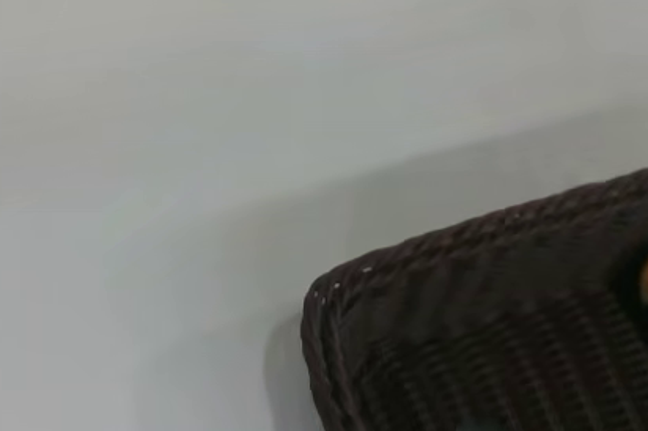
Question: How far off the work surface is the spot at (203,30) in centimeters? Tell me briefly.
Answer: Measured up from the work surface, the spot at (203,30) is at 0.0 cm.

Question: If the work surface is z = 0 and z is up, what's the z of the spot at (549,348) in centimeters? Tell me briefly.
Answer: Measured up from the work surface, the spot at (549,348) is at 1.6 cm.

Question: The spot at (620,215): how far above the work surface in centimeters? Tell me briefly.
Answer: Measured up from the work surface, the spot at (620,215) is at 9.5 cm.

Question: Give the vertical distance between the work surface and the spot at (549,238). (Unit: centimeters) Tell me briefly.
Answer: The spot at (549,238) is 9.2 cm above the work surface.

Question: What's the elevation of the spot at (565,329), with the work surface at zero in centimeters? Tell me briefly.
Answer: Relative to the work surface, the height of the spot at (565,329) is 1.6 cm.

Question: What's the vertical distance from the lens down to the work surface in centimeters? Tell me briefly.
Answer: The lens's height over the work surface is 48.8 cm.

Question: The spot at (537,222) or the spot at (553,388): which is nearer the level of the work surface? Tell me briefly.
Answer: The one that's lower is the spot at (553,388).

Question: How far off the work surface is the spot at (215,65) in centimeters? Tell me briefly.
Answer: Measured up from the work surface, the spot at (215,65) is at 0.0 cm.

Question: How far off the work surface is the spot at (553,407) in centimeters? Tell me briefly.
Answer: Measured up from the work surface, the spot at (553,407) is at 1.5 cm.

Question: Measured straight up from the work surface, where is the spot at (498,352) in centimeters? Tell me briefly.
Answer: Measured up from the work surface, the spot at (498,352) is at 1.5 cm.

